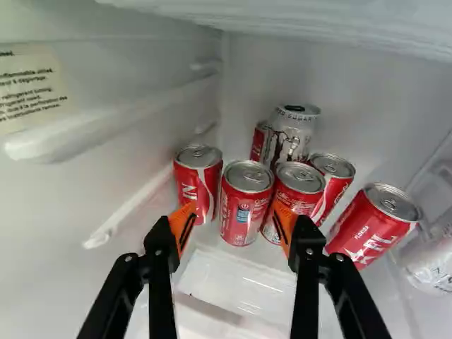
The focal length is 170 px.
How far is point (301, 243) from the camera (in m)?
0.125
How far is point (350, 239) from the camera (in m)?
0.186
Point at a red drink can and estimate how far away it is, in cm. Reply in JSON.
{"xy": [247, 181], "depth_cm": 17.1}
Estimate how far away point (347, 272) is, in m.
0.105
